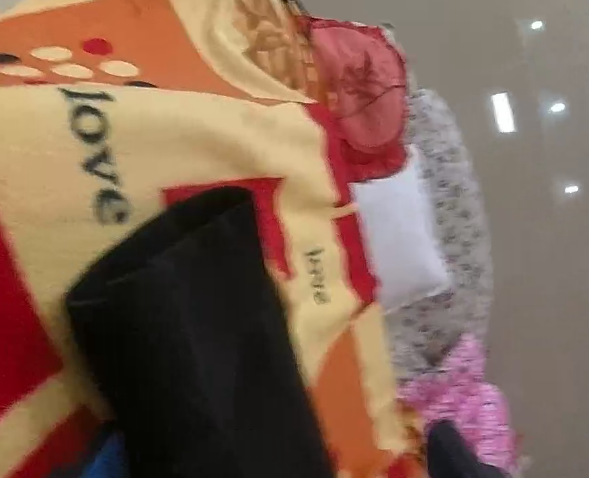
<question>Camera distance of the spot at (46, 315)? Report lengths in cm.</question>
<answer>approx. 9.5 cm</answer>
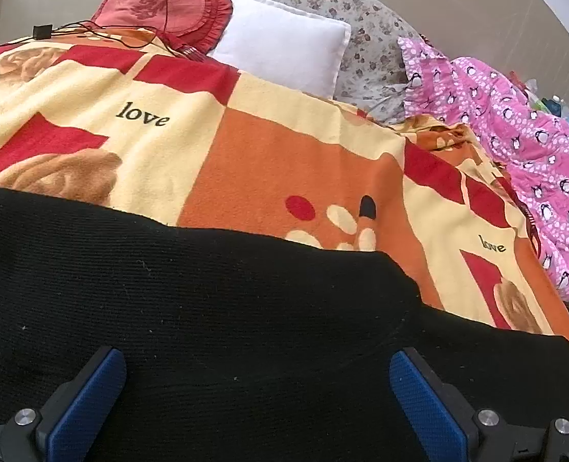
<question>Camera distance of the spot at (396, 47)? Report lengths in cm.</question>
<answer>approx. 92.4 cm</answer>
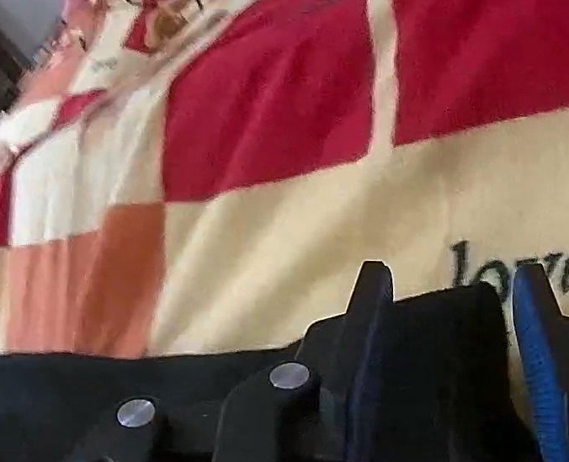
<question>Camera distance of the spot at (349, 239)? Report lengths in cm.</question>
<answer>approx. 19.4 cm</answer>
